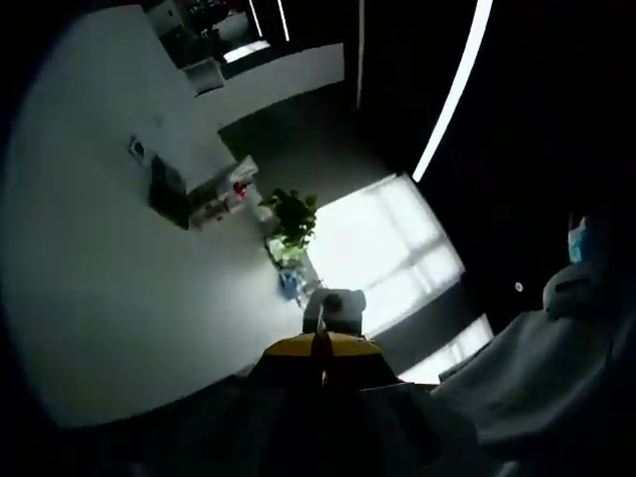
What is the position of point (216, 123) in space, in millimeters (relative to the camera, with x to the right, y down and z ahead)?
(-1447, -1624, 2458)

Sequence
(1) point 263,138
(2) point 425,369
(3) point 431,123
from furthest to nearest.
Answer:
(1) point 263,138 > (3) point 431,123 > (2) point 425,369

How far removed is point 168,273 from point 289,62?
299.2 cm

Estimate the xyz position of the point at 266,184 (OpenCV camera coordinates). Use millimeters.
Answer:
(-736, -768, 2932)

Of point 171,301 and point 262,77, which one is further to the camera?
point 262,77

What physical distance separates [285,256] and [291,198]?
365 millimetres

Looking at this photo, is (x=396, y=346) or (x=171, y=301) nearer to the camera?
(x=171, y=301)

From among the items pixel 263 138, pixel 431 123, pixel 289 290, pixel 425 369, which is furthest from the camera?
pixel 263 138

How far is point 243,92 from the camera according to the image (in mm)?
2224

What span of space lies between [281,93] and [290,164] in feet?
3.640

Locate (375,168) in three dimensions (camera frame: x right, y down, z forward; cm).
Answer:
(84.3, -103.2, 295.7)

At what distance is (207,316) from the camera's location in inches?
12.65

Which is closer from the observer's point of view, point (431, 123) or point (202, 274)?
point (202, 274)

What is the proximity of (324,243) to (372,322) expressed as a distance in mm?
1172

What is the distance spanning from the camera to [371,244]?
269.2 centimetres

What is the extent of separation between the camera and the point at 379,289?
251.8 centimetres

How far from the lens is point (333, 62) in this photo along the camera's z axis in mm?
2304

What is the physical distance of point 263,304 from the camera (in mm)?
648

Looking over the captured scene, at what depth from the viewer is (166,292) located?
0.245 m

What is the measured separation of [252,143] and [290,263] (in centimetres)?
258.5

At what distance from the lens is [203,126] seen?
805 millimetres

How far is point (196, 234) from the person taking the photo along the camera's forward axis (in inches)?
16.45

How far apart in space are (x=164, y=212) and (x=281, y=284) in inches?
31.18
